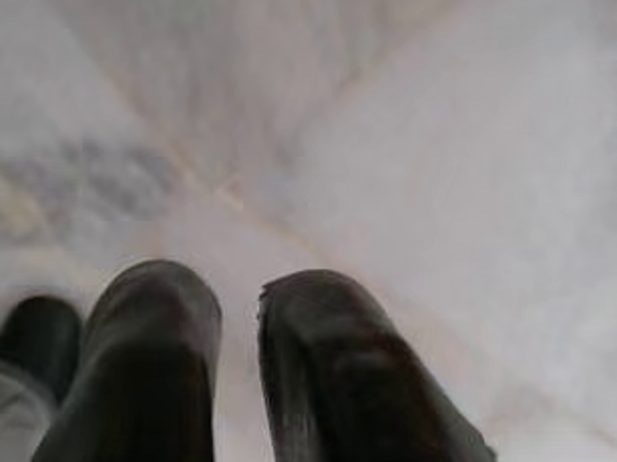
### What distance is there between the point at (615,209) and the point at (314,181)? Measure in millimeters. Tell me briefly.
The 3D distance between the point at (615,209) and the point at (314,181) comes to 244 mm.

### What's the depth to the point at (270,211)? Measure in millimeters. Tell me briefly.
Looking through the camera, the point at (270,211) is about 643 mm away.

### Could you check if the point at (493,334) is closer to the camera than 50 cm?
nope

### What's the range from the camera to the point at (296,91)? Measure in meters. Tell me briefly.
The estimated depth of the point at (296,91) from the camera is 0.642 m.

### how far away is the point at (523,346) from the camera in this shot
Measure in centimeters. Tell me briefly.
The point at (523,346) appears at a camera distance of 67.6 cm.

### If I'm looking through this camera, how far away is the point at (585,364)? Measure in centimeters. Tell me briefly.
The z-distance from the camera to the point at (585,364) is 68.3 cm.

